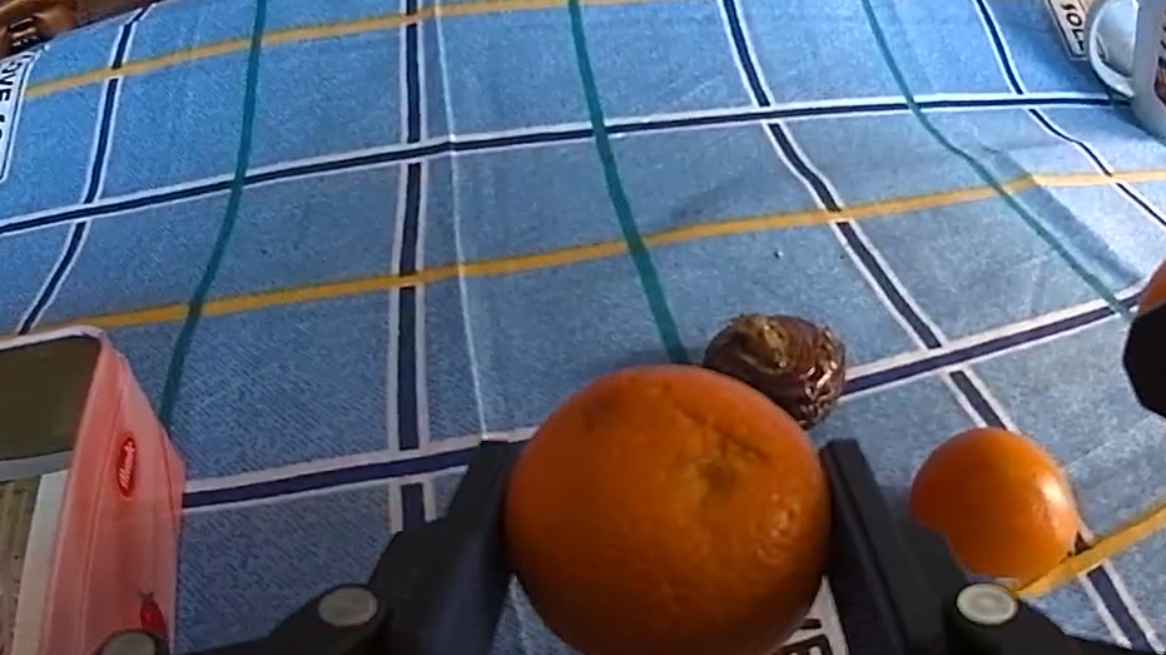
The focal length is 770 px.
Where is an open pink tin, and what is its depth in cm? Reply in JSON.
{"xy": [102, 536], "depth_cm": 11.7}
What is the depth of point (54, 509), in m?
0.153
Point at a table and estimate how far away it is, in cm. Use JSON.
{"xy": [562, 109], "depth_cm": 32.3}
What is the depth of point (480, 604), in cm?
8.8
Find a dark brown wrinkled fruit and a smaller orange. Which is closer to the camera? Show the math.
Dark brown wrinkled fruit: pixel (777, 367), depth ≈ 19.0 cm
Smaller orange: pixel (997, 499), depth ≈ 14.7 cm
Comparison: 14.7 < 19.0
Answer: smaller orange
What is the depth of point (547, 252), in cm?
25.8
